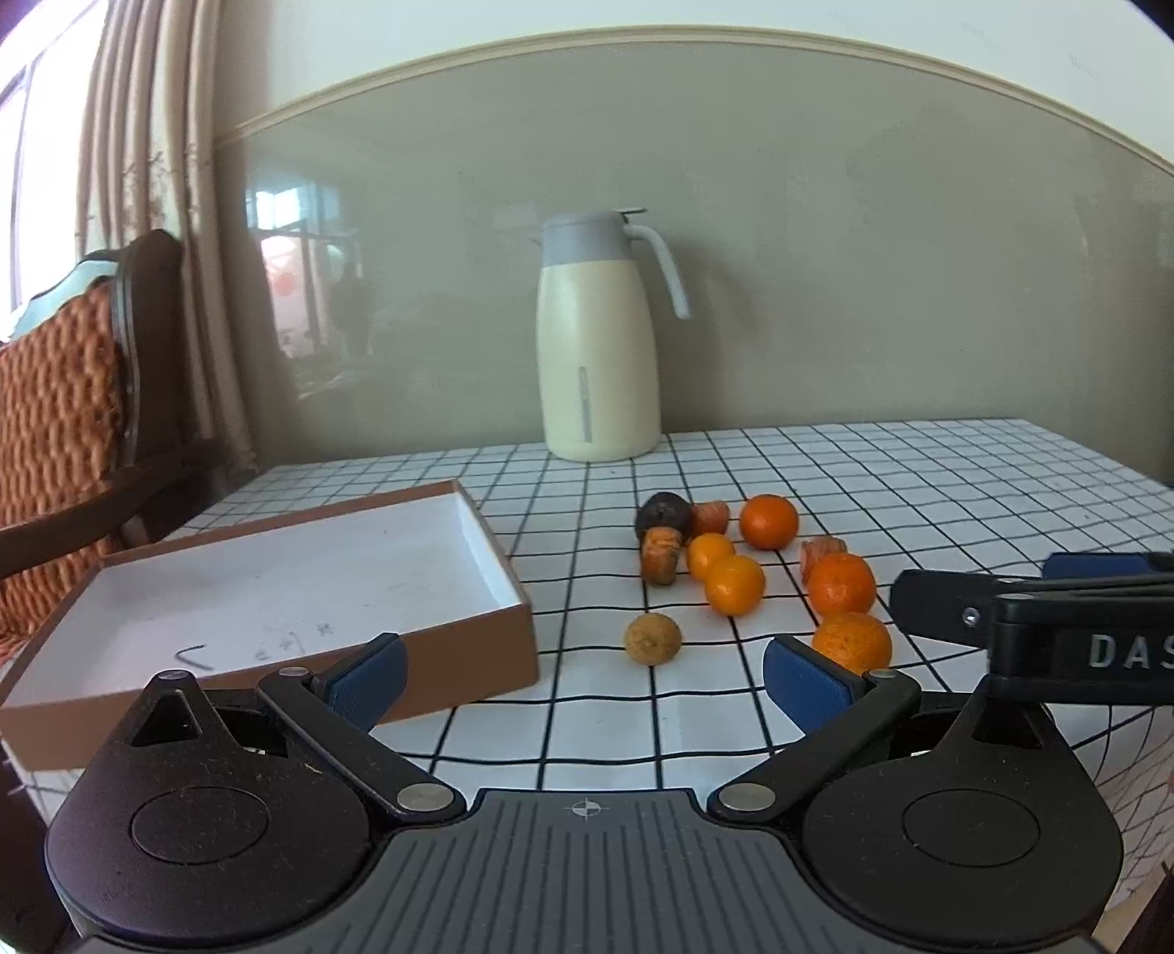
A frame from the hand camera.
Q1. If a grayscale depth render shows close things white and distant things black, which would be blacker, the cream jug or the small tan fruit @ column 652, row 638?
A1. The cream jug.

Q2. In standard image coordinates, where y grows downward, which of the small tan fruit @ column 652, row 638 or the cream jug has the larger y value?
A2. The small tan fruit.

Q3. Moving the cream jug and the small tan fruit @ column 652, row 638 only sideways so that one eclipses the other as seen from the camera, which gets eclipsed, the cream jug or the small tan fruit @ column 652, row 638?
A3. The cream jug.

